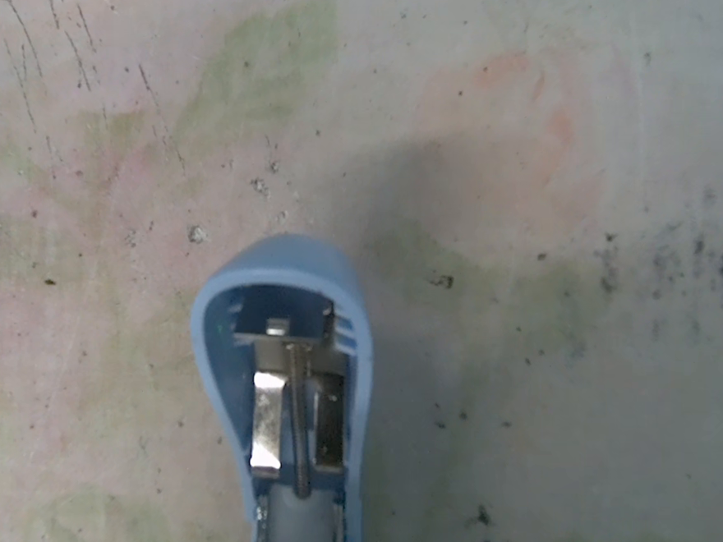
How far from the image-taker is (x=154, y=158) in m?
0.141

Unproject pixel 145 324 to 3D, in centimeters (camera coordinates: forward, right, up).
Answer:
(13.3, -5.5, -1.3)

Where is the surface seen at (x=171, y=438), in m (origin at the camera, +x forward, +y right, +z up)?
(0.127, -0.046, -0.038)

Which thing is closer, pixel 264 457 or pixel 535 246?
pixel 264 457

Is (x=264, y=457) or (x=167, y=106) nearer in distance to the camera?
(x=264, y=457)

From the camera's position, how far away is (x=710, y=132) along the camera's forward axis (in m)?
0.135

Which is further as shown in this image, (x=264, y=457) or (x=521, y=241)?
(x=521, y=241)

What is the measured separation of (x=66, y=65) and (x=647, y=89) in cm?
14.7

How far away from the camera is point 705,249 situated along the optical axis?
5.14 inches

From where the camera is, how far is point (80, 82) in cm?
14.7

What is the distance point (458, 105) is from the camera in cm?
13.9

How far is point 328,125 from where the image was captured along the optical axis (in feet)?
0.460

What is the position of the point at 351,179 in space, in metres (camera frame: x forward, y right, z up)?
(0.137, -0.003, 0.020)

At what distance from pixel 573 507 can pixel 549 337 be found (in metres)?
0.033

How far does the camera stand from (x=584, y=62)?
140mm

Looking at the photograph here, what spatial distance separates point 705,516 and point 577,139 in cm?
7.8

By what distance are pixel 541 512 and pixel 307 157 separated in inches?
3.58

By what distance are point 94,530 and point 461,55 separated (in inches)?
5.50

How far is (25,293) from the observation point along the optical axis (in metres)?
0.136

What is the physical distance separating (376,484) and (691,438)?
0.211ft

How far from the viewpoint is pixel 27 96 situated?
14.7 cm
